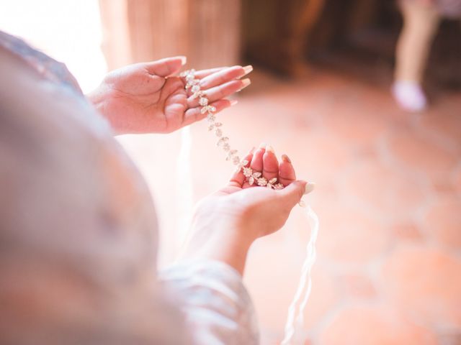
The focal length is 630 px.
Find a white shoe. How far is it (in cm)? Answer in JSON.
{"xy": [409, 95], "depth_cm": 207.0}
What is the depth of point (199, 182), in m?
1.630
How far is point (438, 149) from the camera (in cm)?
184.3
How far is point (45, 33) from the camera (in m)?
1.703
